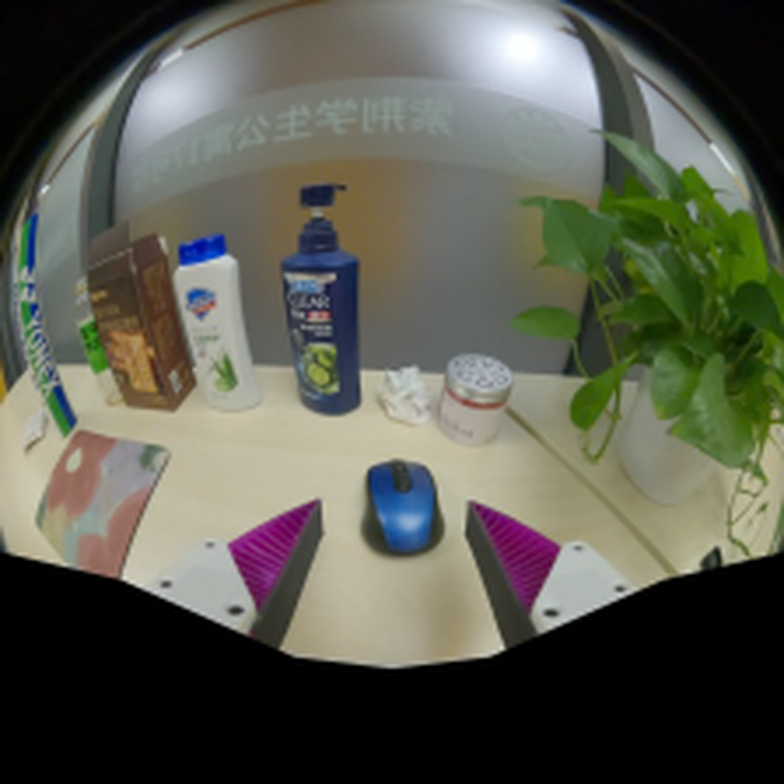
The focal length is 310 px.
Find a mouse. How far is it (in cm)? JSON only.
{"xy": [404, 516], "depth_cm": 20.1}
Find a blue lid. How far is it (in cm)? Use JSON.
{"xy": [215, 246], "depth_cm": 23.4}
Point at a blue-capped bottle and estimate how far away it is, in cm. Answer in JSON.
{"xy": [320, 281], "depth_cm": 24.8}
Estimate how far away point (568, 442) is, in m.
0.313
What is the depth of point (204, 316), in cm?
26.4
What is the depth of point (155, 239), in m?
0.240
